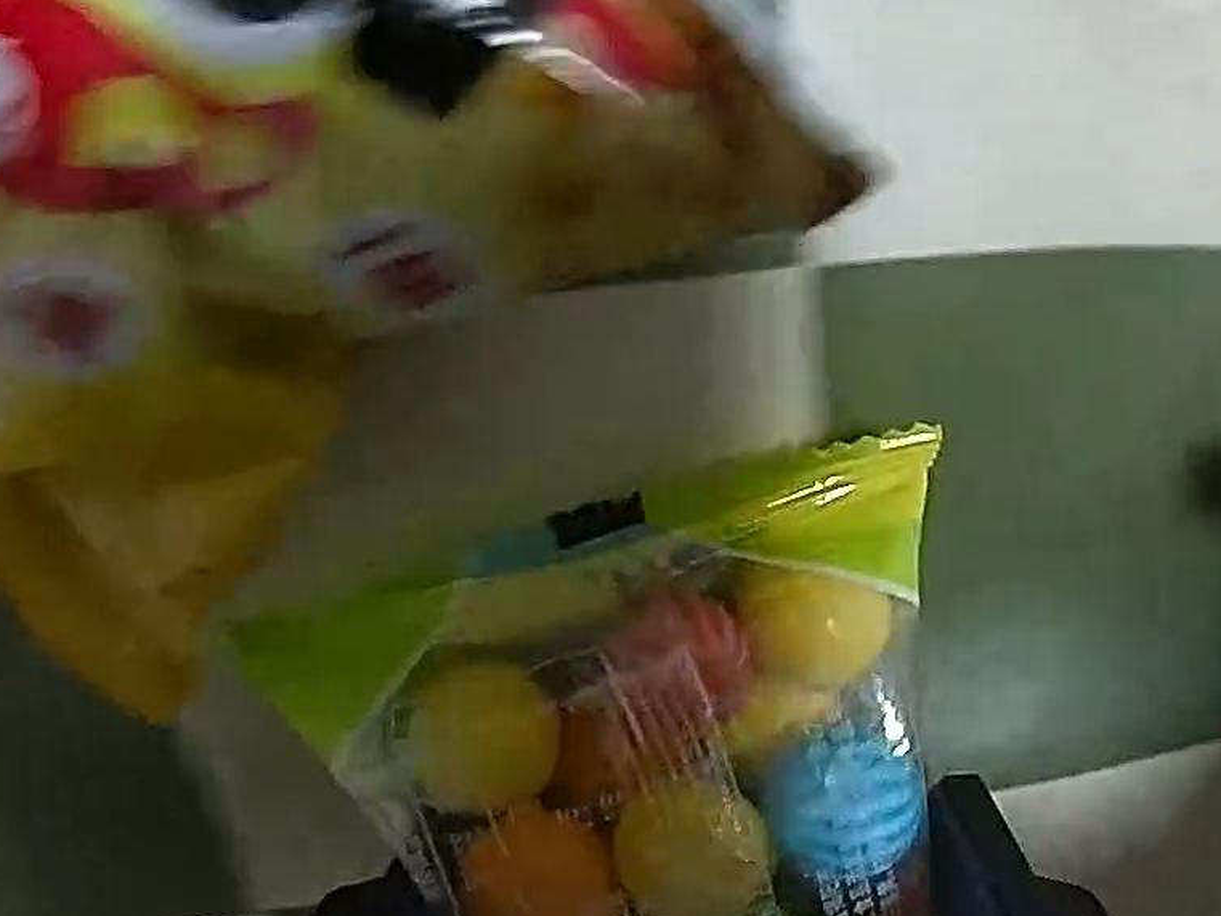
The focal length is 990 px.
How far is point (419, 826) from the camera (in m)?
0.10
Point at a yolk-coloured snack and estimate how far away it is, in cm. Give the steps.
Position in the image: (486, 733)
Edges: (483, 660), (483, 812)
Size in the image = 812 - 660 = 152 px
Physical size ≈ 1.7 cm
Distance = focal length × physical size / size in the image = 990 × 1.7 / 152 = 11.1 cm
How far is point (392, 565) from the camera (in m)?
0.11
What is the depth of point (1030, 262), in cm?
11.0
